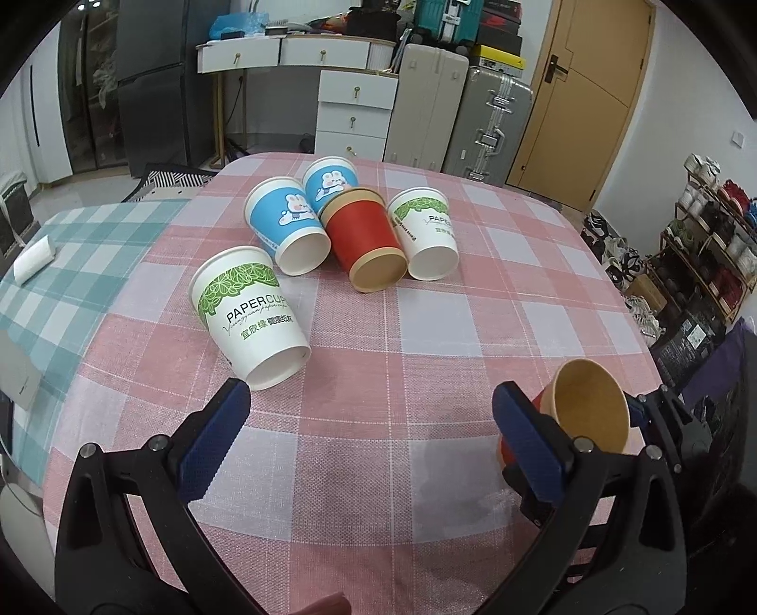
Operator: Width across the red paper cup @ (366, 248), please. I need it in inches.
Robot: 2.3
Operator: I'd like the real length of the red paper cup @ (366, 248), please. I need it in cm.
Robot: 10.5
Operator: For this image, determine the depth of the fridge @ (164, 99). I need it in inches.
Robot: 42.8
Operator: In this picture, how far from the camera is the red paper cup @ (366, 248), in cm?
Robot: 24.9
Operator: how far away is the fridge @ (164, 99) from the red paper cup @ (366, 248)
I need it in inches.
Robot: 73.9
